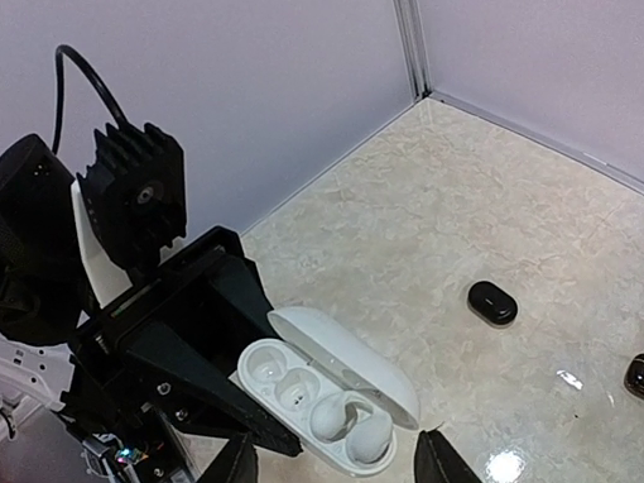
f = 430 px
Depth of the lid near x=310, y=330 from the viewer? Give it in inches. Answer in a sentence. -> The estimated depth of the lid near x=310, y=330 from the camera is 5.8 in.
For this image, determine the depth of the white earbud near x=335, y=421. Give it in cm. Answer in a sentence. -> The white earbud near x=335, y=421 has a depth from the camera of 13.4 cm.
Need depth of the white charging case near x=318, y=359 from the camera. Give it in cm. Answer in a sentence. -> The white charging case near x=318, y=359 is at a depth of 15.0 cm.
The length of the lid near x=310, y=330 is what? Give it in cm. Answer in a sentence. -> The longest visible dimension of the lid near x=310, y=330 is 6.2 cm.
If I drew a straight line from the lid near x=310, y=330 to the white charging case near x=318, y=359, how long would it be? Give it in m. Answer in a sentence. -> The vector from the lid near x=310, y=330 to the white charging case near x=318, y=359 has a length of 0.012 m.
